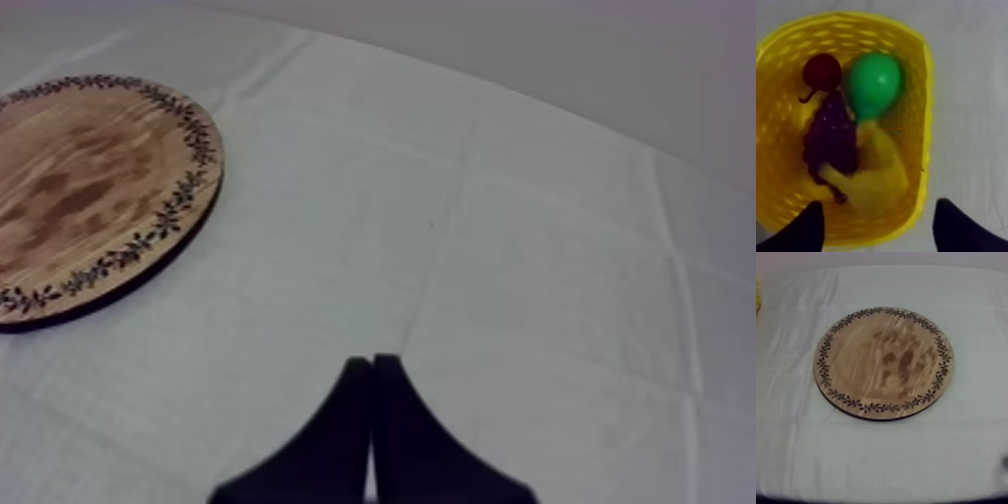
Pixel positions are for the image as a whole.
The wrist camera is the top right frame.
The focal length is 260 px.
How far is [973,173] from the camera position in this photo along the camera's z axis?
33.5cm

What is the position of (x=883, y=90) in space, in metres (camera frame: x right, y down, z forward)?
(0.002, -0.039, 0.278)

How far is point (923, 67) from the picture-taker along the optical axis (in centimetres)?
24.7

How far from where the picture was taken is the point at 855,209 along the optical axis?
28.7 cm

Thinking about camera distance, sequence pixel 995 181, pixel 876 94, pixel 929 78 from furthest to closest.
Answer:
1. pixel 995 181
2. pixel 876 94
3. pixel 929 78

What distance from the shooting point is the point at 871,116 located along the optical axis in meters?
0.297

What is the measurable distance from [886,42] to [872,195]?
16.9 cm

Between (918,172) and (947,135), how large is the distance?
0.109m

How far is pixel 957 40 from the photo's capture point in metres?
0.343

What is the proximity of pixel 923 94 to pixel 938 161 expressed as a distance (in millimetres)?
121

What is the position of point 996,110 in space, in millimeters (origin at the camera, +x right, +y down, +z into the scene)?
(160, -22, 336)

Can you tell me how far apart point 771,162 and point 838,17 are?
0.570 ft

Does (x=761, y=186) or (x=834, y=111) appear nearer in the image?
(x=761, y=186)

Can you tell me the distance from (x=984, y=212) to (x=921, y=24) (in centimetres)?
28.1

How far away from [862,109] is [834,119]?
3.7 cm

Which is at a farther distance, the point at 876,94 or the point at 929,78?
the point at 876,94

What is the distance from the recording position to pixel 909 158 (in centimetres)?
27.2

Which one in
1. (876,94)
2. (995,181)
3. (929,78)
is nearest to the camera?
(929,78)

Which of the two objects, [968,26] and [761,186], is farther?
[968,26]

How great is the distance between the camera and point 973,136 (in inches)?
13.26

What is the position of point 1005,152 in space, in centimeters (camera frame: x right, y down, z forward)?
(17.3, 3.6, 33.3)

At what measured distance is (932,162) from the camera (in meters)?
0.338

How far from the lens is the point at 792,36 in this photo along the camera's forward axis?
251 millimetres
